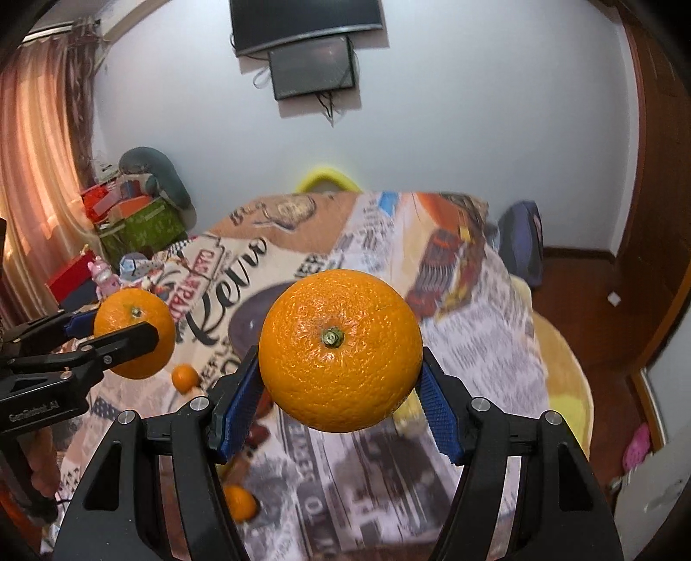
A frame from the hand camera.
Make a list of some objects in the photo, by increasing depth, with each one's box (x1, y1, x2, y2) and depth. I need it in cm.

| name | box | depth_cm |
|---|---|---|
| black wall-mounted box | [269, 36, 356, 101] | 90.1 |
| dark blue backpack | [498, 201, 543, 288] | 109.4 |
| green bag | [99, 198, 186, 269] | 128.7 |
| yellow chair | [295, 167, 362, 193] | 129.0 |

